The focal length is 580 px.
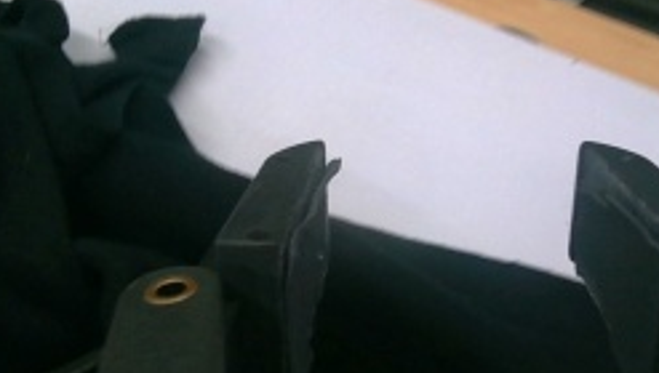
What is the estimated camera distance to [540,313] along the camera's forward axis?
0.222 m

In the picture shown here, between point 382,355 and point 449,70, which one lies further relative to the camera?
point 449,70

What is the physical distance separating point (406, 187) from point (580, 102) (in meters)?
0.125

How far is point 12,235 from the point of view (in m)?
0.214

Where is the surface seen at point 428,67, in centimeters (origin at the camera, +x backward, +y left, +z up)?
(-32.9, -5.8, 6.9)

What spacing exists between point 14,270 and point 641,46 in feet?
1.294

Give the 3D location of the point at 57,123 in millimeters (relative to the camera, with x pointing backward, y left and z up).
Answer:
(-249, 110, 26)

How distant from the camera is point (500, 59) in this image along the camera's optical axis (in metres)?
0.337

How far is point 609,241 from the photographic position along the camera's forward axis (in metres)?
0.084

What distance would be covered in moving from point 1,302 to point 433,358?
0.144 m

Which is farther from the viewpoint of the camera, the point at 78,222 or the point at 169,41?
the point at 169,41

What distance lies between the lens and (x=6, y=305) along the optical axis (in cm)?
20.3

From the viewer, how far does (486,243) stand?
251 millimetres

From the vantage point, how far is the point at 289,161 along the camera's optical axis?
9.6 cm

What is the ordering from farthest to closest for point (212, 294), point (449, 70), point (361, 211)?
point (449, 70)
point (361, 211)
point (212, 294)

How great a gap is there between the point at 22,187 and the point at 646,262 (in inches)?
8.50

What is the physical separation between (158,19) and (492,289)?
22.5 centimetres

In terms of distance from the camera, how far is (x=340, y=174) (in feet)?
0.904

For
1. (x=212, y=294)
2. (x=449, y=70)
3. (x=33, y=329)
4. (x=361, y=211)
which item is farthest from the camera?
(x=449, y=70)

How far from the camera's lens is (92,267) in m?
0.219

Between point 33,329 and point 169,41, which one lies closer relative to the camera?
point 33,329

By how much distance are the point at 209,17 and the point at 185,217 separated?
16.3cm

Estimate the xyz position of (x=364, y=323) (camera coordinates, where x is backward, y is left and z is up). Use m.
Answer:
(-0.213, -0.013, -0.050)
